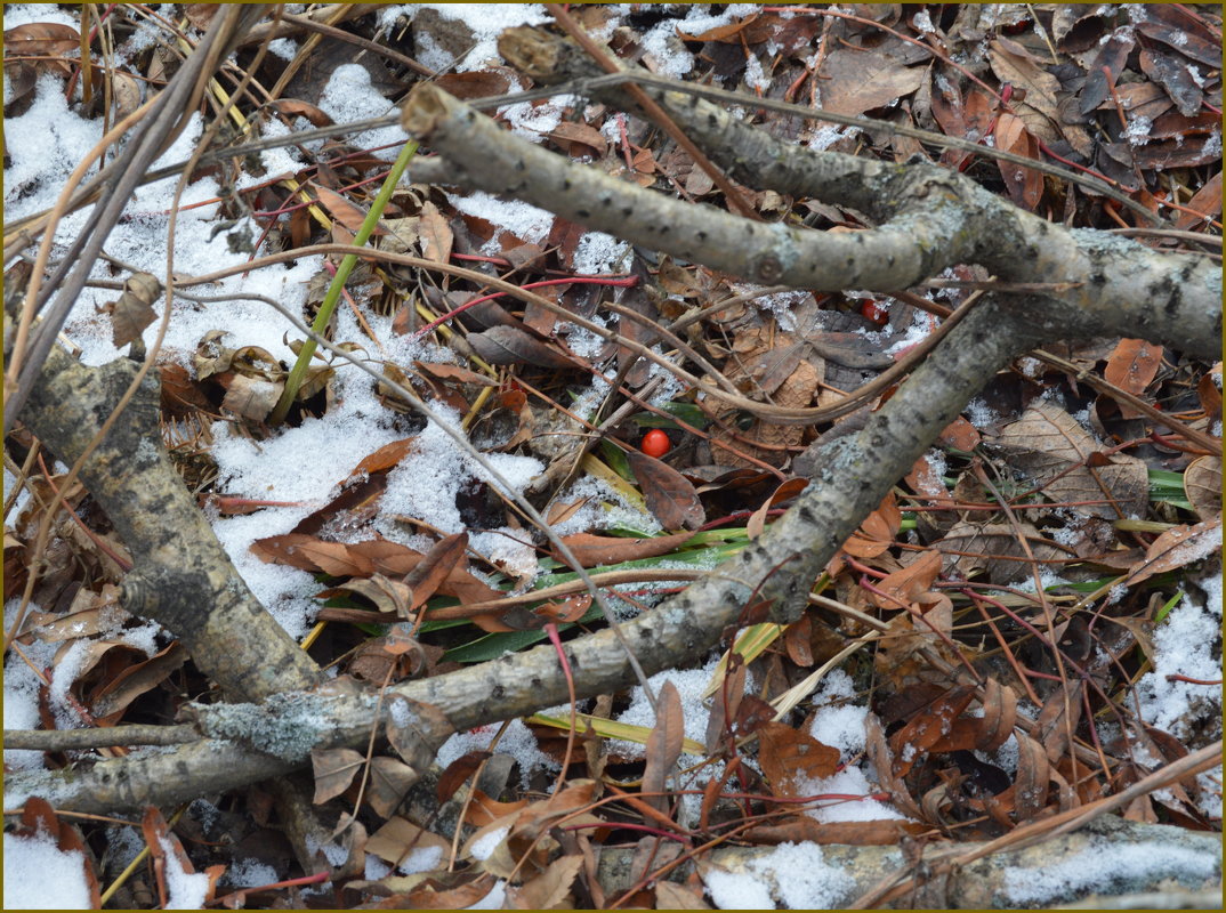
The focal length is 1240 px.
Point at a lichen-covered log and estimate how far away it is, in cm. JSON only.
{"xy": [162, 530], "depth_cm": 37.3}
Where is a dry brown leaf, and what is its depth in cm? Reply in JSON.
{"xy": [835, 832], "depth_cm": 36.3}
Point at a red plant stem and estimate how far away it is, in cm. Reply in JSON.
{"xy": [573, 703], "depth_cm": 36.0}
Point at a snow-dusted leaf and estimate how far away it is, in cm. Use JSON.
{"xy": [516, 348], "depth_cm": 46.0}
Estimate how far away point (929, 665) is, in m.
0.403
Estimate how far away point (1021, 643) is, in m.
0.417
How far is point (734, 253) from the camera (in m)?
0.305
